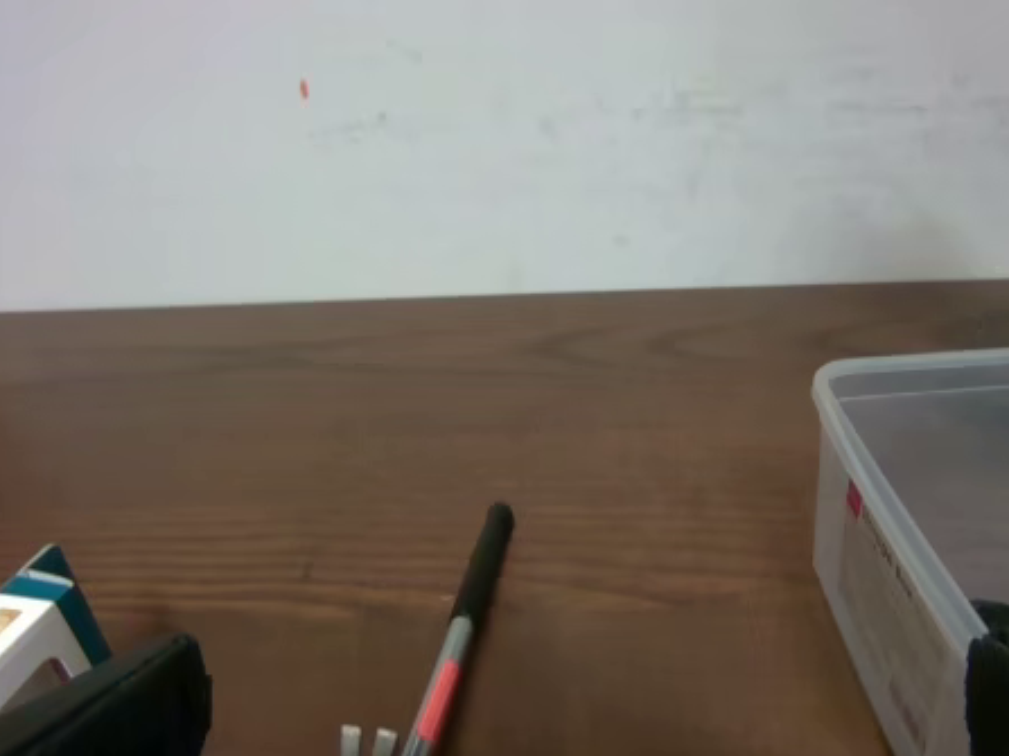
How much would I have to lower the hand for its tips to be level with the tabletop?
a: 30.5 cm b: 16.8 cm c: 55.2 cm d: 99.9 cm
b: 16.8 cm
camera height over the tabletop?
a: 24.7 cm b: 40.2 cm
a: 24.7 cm
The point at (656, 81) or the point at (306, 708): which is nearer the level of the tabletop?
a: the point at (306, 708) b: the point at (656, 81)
a: the point at (306, 708)
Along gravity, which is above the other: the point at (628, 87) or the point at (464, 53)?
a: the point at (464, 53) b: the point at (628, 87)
a: the point at (464, 53)
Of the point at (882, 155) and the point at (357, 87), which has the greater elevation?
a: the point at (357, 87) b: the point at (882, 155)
a: the point at (357, 87)
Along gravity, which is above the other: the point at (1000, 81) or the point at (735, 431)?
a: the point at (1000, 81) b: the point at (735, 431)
a: the point at (1000, 81)
